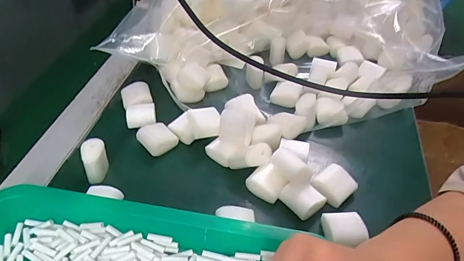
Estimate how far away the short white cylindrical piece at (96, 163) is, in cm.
36.5
